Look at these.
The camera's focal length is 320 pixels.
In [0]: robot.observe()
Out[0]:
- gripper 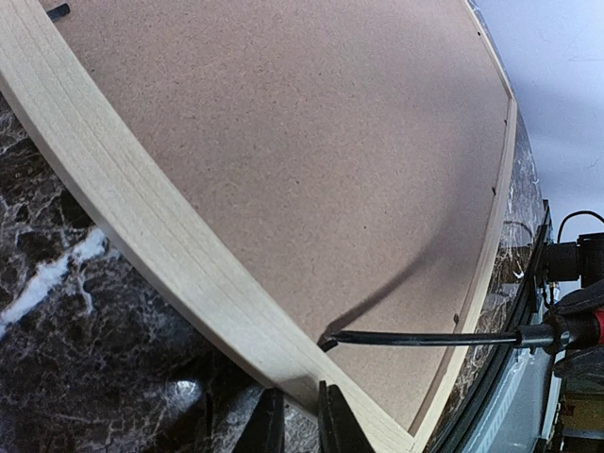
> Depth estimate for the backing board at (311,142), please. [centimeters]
11.2 centimeters
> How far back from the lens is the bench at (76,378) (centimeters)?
7.3 centimeters
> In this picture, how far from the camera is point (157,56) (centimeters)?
8.0 centimeters
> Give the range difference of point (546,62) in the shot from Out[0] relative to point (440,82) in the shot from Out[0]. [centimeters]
24.7 centimeters
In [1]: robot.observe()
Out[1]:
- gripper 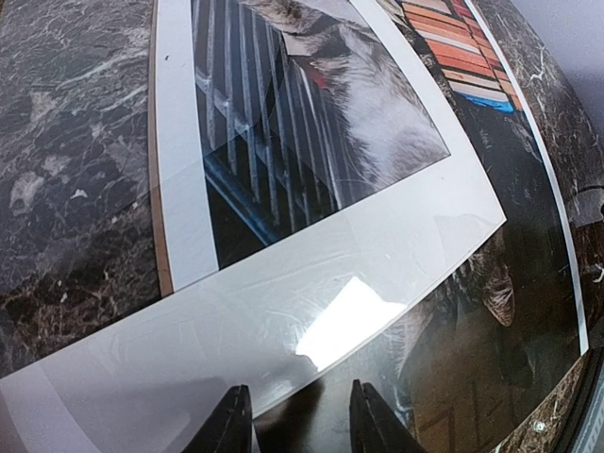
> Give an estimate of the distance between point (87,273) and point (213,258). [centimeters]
4.4 centimeters
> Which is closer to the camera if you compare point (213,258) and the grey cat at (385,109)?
point (213,258)
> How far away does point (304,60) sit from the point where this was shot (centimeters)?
14.0 centimeters
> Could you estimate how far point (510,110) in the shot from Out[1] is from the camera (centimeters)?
20.8 centimeters
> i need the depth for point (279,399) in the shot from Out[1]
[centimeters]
10.3 centimeters
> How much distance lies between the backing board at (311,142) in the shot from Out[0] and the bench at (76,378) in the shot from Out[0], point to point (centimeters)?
10.9 centimeters
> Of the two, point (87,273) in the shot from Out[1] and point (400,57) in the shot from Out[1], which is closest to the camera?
point (87,273) in the shot from Out[1]
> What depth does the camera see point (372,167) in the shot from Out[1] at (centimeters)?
13.8 centimeters
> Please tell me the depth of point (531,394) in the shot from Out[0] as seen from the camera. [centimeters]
38.8 centimeters
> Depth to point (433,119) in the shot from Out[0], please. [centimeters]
17.3 centimeters
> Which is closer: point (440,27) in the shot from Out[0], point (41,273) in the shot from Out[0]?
point (41,273) in the shot from Out[0]
